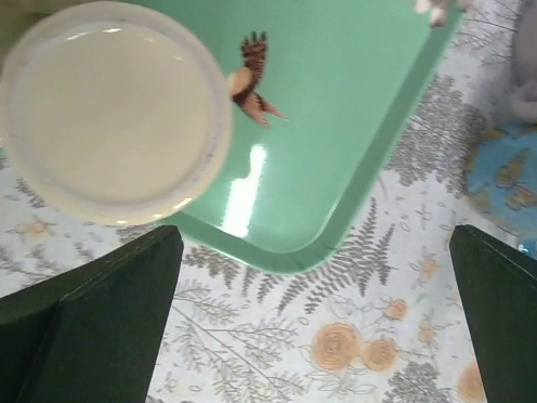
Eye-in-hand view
Question: how much further does the gripper need to advance to be level with the tray at 356,47
Answer: Something like 196 millimetres.

Question: What lateral offset separates the cream mug at 108,121 from the gripper's fingertips?
Answer: Should be 95 millimetres to the left.

Question: Relative to my fingertips, how far to the side is the tray at 356,47?
Answer: 24 millimetres to the right or so.

Question: Distance from the jaw tips to the cream mug at 108,121 along the approach axis?
Answer: 68 millimetres forward.

